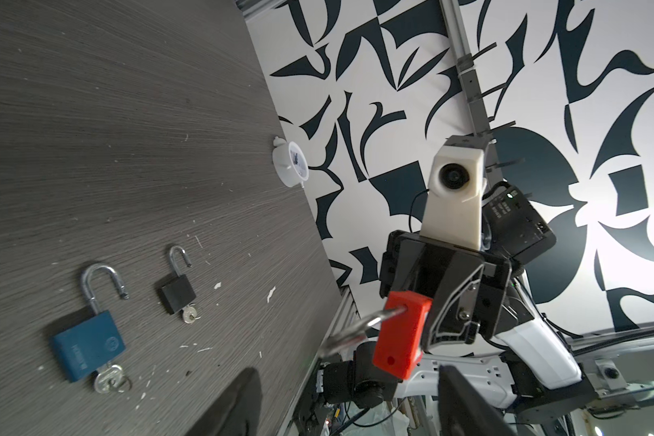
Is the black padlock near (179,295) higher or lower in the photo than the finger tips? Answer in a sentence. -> The black padlock near (179,295) is higher in the photo.
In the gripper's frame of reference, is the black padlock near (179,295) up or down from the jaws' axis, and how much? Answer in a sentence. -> Go 97 mm down.
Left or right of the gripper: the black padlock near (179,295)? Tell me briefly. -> Left, as far as I can tell.
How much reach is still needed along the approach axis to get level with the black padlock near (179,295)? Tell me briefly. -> 164 mm or so.
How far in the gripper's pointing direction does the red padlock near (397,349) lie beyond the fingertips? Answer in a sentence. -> The red padlock near (397,349) is 39 mm ahead.
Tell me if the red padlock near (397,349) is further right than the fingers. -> Yes.
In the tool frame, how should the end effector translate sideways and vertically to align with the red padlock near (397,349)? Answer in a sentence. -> Move the gripper 28 mm right and 29 mm down.
